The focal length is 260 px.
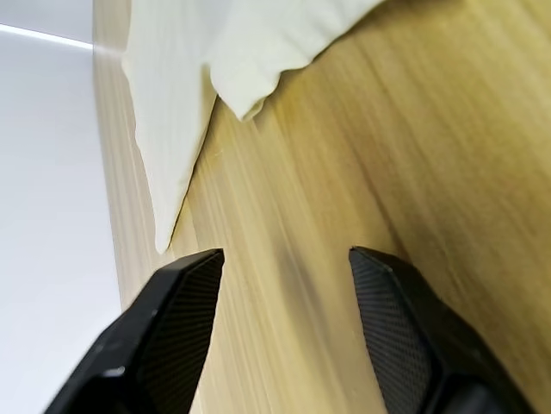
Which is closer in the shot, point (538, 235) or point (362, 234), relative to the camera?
point (538, 235)

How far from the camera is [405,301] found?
60 millimetres

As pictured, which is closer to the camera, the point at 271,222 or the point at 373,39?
the point at 373,39

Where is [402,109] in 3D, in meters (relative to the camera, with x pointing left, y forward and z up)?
(-0.041, 0.086, 0.037)

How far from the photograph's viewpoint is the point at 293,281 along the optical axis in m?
0.136

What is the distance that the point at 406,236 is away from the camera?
0.089 metres

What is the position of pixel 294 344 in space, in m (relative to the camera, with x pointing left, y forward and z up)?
(-0.008, 0.137, -0.064)

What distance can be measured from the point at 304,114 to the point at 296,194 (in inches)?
1.46

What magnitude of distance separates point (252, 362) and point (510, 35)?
0.190 meters

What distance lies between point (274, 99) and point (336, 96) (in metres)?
0.043

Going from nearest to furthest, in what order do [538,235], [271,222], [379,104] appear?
[538,235], [379,104], [271,222]

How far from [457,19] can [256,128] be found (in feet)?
0.332

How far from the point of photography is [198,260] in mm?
80

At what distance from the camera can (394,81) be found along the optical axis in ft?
0.284

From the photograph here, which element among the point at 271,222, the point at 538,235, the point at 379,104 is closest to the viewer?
the point at 538,235

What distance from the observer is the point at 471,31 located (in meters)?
0.073

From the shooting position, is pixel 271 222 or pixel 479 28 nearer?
pixel 479 28

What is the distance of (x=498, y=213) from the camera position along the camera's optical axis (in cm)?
7.2

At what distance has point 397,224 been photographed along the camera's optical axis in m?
0.091

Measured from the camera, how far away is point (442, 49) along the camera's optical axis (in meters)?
0.078

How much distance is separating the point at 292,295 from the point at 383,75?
0.105 m

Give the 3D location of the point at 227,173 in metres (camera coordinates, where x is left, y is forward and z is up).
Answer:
(0.036, 0.181, 0.034)

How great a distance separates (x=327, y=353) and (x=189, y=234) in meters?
0.162
